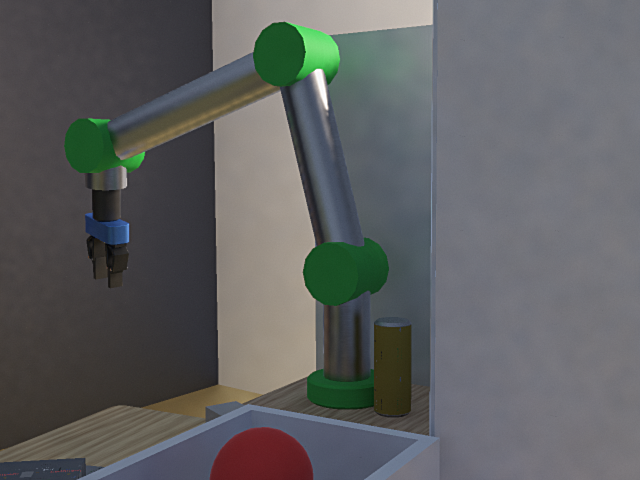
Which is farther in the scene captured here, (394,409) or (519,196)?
(394,409)

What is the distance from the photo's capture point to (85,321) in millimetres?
3914

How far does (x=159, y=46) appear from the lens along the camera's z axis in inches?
164.56

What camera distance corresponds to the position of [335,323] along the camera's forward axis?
1.192 metres

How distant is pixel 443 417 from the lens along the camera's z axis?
70.4 centimetres

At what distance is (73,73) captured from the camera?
378.8cm

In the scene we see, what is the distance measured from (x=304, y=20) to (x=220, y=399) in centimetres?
201.9

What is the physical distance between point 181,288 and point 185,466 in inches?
147.42

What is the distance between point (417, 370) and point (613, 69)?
0.738 m

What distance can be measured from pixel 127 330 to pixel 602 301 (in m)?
3.666

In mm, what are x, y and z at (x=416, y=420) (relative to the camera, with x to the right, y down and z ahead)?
(133, 249, 1126)

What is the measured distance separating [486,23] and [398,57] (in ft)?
2.028

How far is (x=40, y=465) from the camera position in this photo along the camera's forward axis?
0.712 metres

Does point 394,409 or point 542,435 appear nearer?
point 542,435

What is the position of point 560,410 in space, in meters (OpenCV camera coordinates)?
(0.204, 0.144, 0.690)

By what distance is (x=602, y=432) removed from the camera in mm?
687

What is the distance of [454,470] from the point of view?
70.7cm

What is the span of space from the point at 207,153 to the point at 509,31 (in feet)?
12.818

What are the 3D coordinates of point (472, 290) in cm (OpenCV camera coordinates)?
(12.9, 4.3, 69.1)

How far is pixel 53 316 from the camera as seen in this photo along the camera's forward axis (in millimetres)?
3773

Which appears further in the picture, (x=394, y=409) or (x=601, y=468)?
(x=394, y=409)
